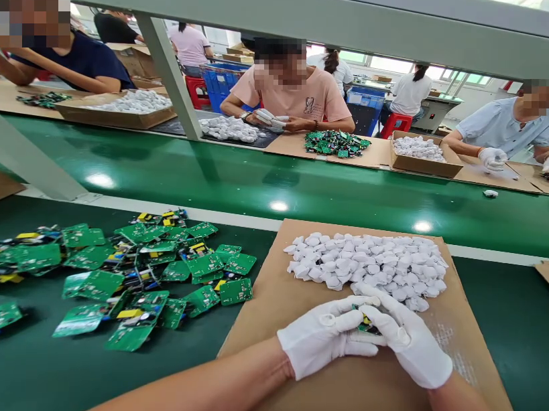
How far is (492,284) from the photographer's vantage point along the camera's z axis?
0.305m

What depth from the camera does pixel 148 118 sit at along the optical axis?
0.946 m

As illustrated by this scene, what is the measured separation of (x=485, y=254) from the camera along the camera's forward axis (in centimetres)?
35.5

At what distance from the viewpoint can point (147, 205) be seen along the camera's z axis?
563mm

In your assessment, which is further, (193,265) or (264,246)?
(264,246)

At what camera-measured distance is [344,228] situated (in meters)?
0.420

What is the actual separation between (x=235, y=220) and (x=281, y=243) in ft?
0.428

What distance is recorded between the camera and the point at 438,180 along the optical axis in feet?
2.134

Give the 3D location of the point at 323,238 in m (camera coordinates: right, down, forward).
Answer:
(0.094, 0.086, 0.405)

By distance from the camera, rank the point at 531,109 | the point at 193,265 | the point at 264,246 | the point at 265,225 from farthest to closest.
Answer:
the point at 531,109 > the point at 265,225 > the point at 264,246 > the point at 193,265

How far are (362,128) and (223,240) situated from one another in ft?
9.626

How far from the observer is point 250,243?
452 mm

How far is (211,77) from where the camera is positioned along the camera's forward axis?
114.42 inches

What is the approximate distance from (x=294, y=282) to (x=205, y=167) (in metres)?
0.823

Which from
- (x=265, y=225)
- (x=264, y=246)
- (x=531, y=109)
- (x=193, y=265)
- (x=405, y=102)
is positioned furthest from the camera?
(x=405, y=102)

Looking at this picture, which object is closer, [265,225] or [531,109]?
[265,225]

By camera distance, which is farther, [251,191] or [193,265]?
[251,191]

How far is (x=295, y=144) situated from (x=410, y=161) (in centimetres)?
46.3

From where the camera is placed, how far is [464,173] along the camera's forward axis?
2.228 feet

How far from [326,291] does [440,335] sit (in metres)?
0.198

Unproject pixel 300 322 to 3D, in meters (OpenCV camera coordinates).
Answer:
(0.033, 0.195, 0.263)

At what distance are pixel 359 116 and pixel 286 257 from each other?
296.6cm

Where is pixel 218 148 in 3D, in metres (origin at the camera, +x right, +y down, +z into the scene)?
(-0.200, -0.293, 0.914)
